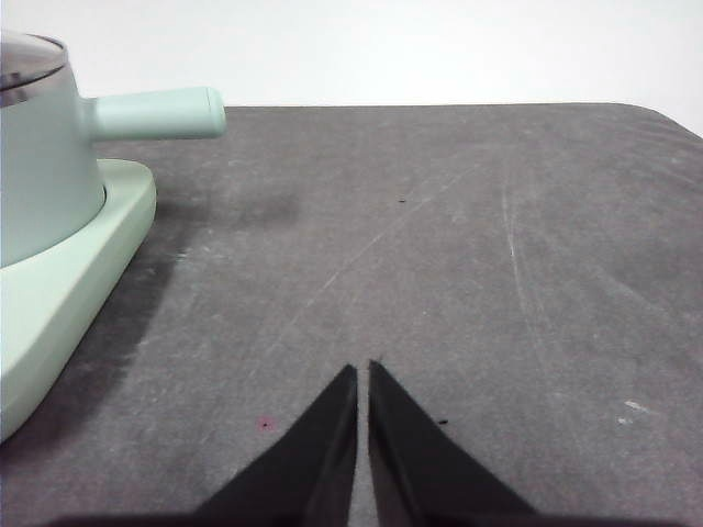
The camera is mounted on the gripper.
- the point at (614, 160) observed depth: 21.1 inches
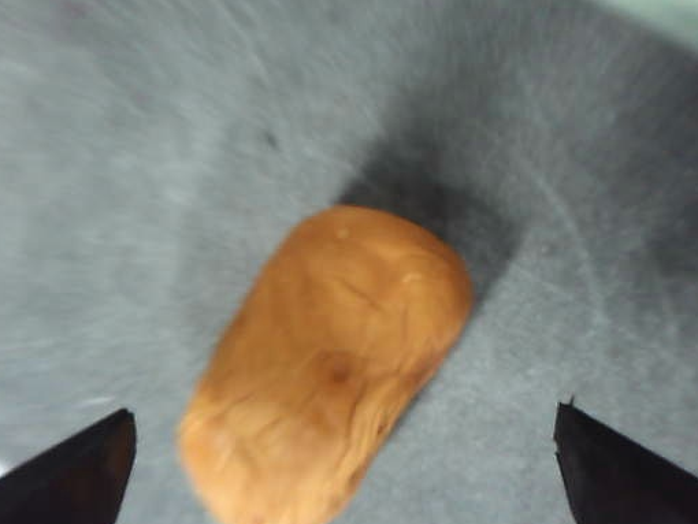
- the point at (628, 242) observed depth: 6.3 inches
